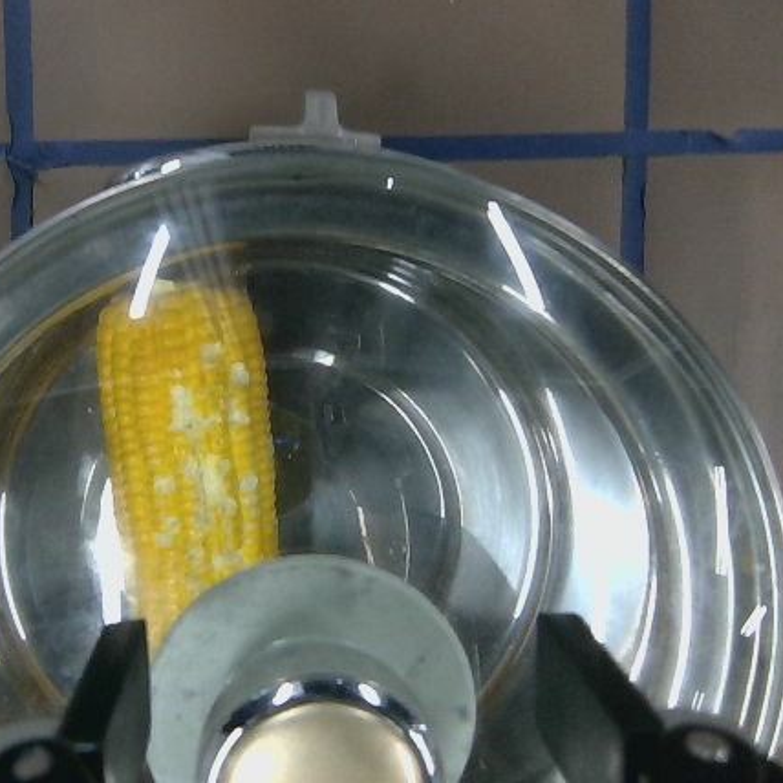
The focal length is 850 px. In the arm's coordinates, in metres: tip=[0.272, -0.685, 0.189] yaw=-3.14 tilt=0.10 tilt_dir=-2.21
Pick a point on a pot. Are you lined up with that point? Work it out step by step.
Pot: at (505, 430)
Spot straight below the gripper: (335, 639)
Gap right in the picture ≈ 0.075 m
Gap up in the picture ≈ 0.023 m
Picture right, in the arm's axes = (cos(yaw), sin(yaw)) = (cos(-3.14), sin(-3.14)) = (-1.000, -0.002)
Picture up, in the arm's axes = (-sin(yaw), cos(yaw)) = (0.002, -1.000)
Move = gap right × picture right + gap up × picture up = 0.075 × (-1.000, -0.002) + 0.023 × (0.002, -1.000) = (-0.075, -0.023) m
New position = tip + move = (0.272, -0.685) + (-0.075, -0.023) = (0.197, -0.708) m
Length of the move = √((-0.075)² + (-0.023)²) = 0.078 m
Lined up (within 0.02 m)? 0.078 ≥ 0.02, so no
